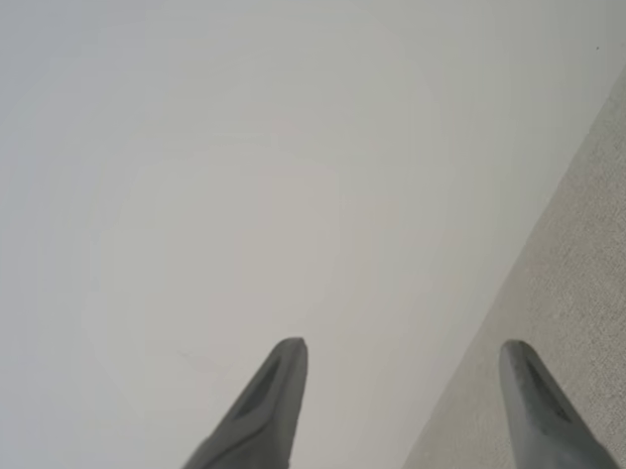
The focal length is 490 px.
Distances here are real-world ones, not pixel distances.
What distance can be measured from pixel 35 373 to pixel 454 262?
70.8cm

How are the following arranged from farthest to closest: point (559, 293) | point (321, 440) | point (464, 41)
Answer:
point (321, 440) > point (464, 41) > point (559, 293)

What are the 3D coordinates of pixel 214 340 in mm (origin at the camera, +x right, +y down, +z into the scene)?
(-149, 164, 772)

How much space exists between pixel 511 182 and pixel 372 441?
514mm

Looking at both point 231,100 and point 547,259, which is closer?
point 547,259

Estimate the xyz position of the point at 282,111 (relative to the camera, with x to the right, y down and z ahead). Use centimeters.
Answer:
(-3.2, -14.0, 60.3)

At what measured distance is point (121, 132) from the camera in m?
0.649

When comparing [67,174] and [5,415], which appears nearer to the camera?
[67,174]

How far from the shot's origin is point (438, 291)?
670 millimetres

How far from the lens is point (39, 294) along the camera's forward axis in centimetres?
78.2

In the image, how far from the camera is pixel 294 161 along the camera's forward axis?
62.7 centimetres

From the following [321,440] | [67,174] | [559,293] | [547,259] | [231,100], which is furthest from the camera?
[321,440]

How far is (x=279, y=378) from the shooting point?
0.094m

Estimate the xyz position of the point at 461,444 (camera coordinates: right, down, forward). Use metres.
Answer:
(0.121, 0.173, 0.373)

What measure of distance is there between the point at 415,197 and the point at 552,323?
0.346 m

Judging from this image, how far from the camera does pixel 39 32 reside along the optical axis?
0.614m

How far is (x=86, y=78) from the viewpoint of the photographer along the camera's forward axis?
24.71 inches

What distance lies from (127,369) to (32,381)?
17.4cm

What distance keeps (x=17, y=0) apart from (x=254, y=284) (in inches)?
15.89

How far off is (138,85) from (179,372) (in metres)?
0.435

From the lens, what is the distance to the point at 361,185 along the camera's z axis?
0.625 meters

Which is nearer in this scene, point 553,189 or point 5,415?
point 553,189

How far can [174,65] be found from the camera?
1.982ft
